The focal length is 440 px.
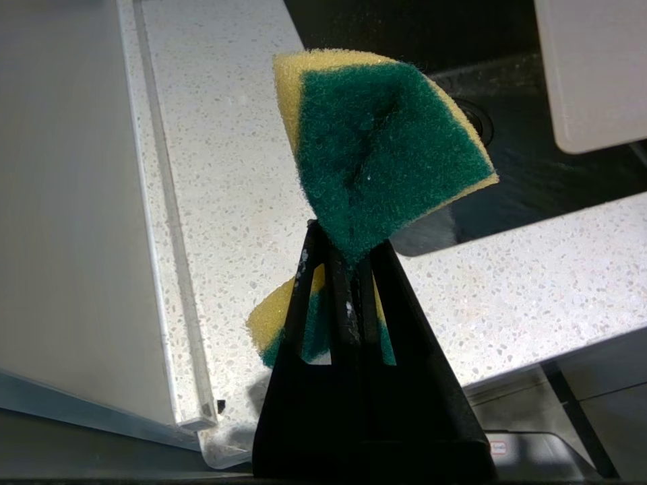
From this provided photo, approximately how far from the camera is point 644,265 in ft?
1.100

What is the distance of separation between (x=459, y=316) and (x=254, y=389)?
0.154 metres

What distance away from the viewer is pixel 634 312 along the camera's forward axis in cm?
31.9

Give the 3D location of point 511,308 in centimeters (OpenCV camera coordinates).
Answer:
(13.5, 4.8, 32.0)

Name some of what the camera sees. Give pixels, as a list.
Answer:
- dark sink (521, 169)
- green-and-yellow sponge (385, 142)
- cutting board (635, 67)

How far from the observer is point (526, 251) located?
340 mm

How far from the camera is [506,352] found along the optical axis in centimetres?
30.5

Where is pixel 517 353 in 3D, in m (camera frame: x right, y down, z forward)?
(0.134, 0.077, 0.305)

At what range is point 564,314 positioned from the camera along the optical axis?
31.8 cm

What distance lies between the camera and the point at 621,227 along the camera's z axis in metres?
0.350

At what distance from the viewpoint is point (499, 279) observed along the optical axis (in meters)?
0.330

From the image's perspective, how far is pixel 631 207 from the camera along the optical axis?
358 mm
